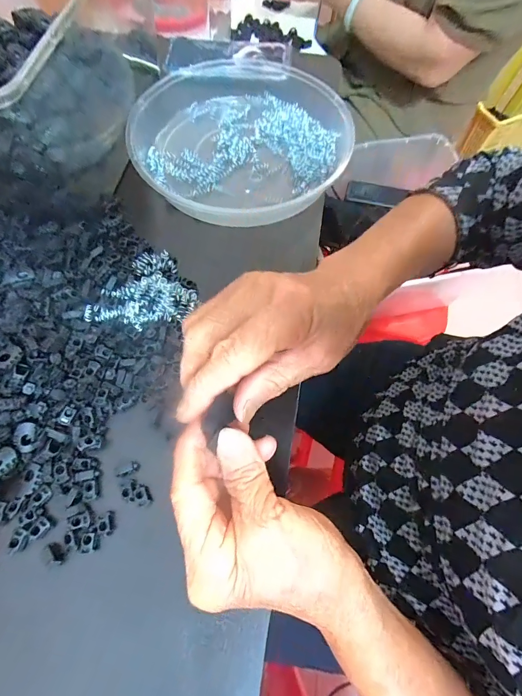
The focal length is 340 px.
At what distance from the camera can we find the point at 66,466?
9.66 inches

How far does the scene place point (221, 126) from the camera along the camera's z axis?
1.313 feet

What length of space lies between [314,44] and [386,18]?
0.139 meters

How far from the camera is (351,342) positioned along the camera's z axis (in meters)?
0.196

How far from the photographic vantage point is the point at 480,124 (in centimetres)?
120.9

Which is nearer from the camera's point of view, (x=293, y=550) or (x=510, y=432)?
(x=293, y=550)

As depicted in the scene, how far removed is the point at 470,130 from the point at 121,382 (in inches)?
60.03

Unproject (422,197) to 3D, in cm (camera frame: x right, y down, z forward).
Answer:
(13.0, -12.1, 27.1)

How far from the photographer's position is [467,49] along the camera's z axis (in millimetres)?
557

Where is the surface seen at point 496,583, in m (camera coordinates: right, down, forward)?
(0.130, 0.130, 0.186)

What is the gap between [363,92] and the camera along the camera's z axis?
714 millimetres

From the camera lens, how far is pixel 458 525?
0.729 feet

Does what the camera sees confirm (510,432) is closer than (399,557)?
Yes

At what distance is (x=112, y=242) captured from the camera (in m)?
0.330

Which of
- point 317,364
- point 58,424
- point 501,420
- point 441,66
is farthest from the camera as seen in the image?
point 441,66

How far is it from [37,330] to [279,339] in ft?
0.693

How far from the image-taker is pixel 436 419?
0.279 metres

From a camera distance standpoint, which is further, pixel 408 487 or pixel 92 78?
pixel 92 78

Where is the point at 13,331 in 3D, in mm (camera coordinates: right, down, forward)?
(-195, -13, 265)

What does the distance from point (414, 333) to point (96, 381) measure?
0.542 meters

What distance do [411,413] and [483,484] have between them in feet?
0.327

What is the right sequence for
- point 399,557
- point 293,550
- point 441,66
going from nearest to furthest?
point 293,550
point 399,557
point 441,66

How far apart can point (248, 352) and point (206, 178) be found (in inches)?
10.98
